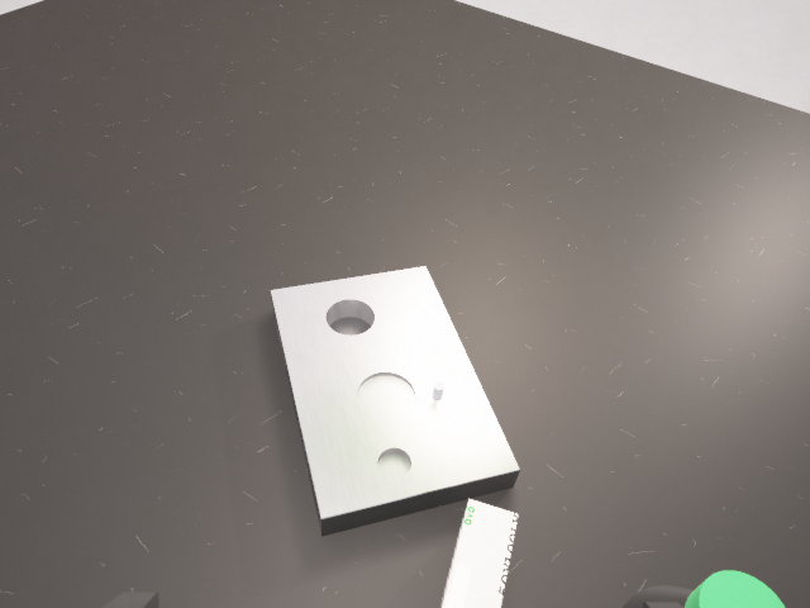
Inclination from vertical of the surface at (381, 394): 90 degrees
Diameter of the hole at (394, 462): 2.0 cm
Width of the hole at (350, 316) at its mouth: 3.6 cm
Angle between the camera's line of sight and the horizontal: 46 degrees
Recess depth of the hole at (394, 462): 0.6 cm
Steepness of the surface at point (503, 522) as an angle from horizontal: 0 degrees
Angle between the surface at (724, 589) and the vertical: 90 degrees
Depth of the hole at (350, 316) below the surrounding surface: 2.0 cm
